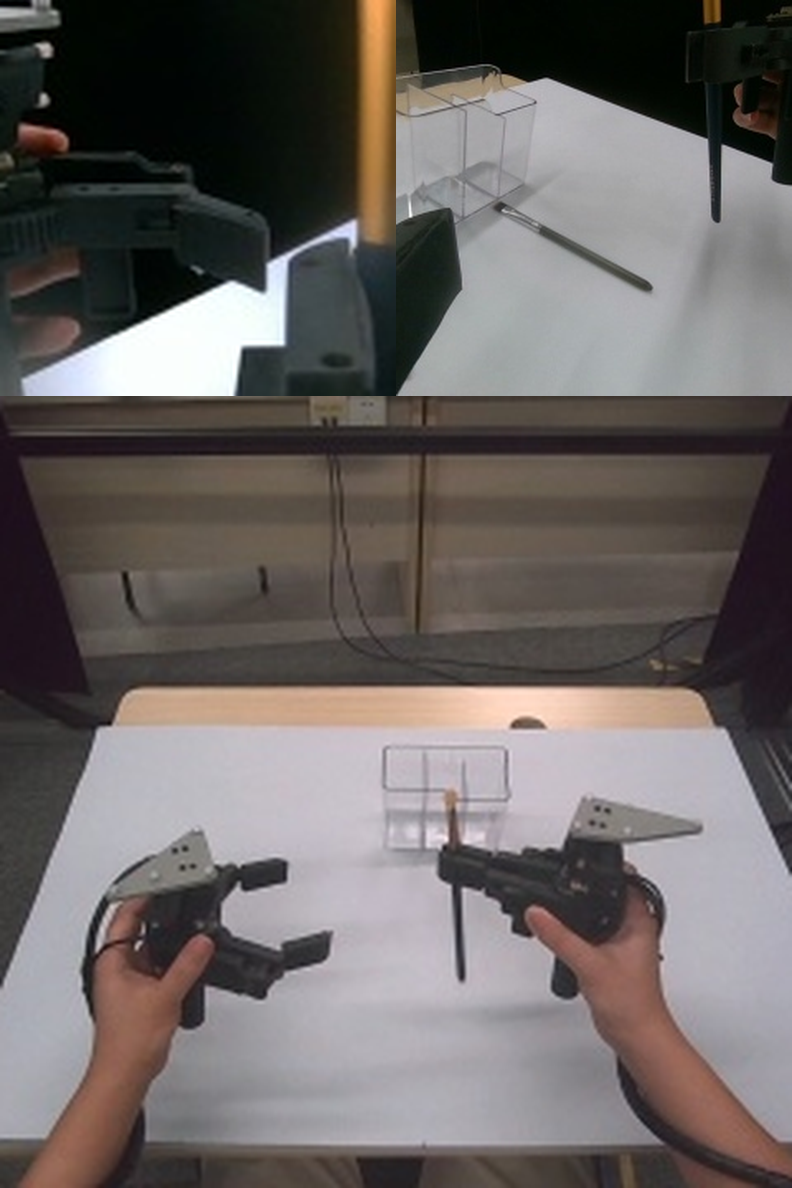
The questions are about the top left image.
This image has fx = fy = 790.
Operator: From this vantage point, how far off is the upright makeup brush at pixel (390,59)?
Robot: 89 mm
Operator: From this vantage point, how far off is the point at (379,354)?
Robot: 95 mm
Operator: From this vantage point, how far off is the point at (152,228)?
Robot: 268 mm
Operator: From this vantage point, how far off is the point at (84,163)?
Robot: 282 mm
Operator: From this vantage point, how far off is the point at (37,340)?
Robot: 287 mm
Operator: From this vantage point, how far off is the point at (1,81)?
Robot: 256 mm
